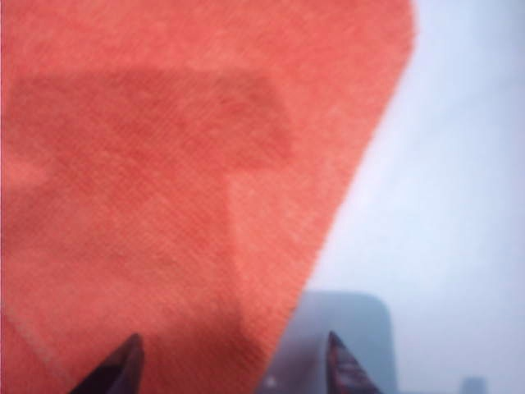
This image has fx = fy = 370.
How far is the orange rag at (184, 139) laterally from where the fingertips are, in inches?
0.6 inches to the left.
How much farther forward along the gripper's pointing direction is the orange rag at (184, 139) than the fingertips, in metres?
0.037 metres.
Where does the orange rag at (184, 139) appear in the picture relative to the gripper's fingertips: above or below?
Above.
